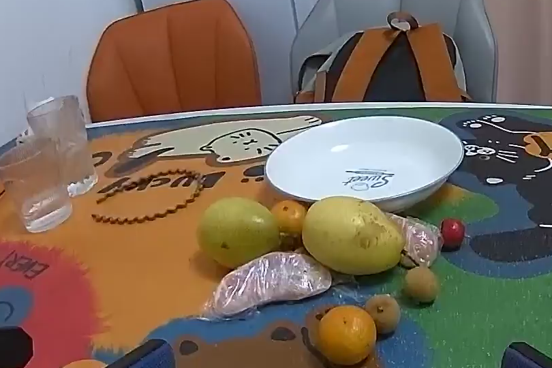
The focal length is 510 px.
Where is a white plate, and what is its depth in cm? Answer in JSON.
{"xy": [387, 161], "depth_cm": 57.1}
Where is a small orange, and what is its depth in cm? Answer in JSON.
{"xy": [345, 330], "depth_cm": 32.4}
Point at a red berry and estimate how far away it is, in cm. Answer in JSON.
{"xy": [451, 229], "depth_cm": 42.5}
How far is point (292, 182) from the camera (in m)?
0.536
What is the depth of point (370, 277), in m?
0.414
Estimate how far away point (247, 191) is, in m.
0.574
